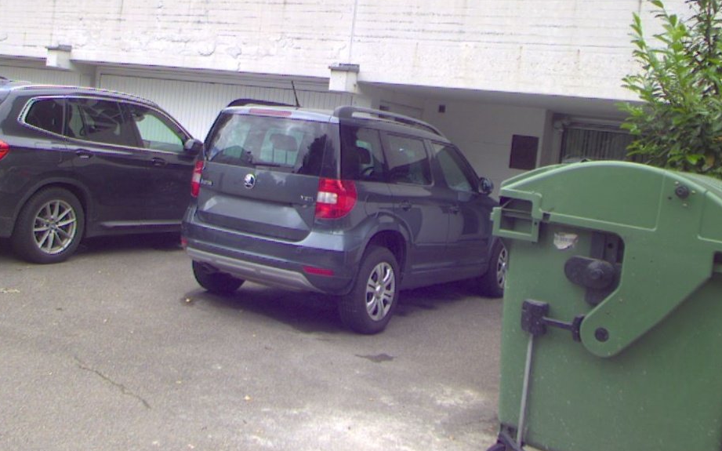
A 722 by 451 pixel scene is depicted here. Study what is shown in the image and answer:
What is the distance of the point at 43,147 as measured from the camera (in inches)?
272

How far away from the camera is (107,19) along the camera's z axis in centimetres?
1185

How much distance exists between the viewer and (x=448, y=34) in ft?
30.2

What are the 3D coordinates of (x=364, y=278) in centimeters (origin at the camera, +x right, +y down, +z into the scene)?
(2, 37, 577)

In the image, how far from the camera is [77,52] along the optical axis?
40.1 feet

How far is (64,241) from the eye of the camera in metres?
7.29

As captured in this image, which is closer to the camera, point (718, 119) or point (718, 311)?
point (718, 311)

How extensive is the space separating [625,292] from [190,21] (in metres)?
9.28

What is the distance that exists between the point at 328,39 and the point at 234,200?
4.53m

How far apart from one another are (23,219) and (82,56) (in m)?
6.05

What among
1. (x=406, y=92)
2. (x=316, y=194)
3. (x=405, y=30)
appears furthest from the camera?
(x=406, y=92)

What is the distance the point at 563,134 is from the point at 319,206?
21.8 feet

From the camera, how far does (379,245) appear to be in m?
6.40

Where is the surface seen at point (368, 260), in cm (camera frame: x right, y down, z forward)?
(5, 25, 593)

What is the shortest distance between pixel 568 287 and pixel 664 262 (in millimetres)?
414

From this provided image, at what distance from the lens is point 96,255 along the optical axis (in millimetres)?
8009

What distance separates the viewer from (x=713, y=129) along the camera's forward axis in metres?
4.29

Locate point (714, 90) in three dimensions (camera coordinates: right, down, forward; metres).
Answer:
(2.18, -0.81, 4.87)

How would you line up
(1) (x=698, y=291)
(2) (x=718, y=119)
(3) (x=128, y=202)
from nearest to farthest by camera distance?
(1) (x=698, y=291) < (2) (x=718, y=119) < (3) (x=128, y=202)

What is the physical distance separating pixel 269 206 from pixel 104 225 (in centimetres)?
268

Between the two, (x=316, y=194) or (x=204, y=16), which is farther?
(x=204, y=16)

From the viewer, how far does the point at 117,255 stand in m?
8.11

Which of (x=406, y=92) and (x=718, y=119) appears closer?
(x=718, y=119)
